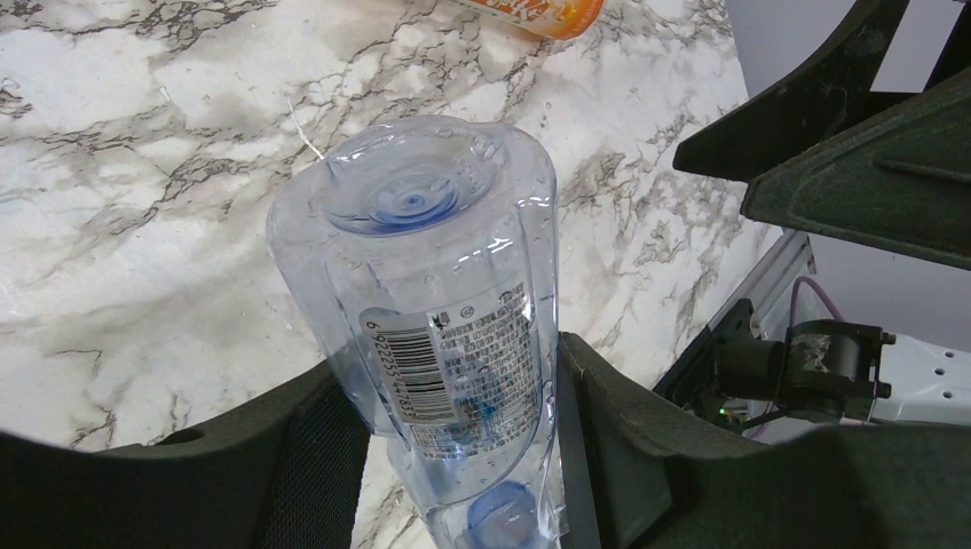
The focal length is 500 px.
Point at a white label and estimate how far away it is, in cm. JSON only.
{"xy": [454, 351], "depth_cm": 8.4}
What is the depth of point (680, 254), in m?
0.507
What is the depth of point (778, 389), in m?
0.468
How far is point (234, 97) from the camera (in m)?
0.248
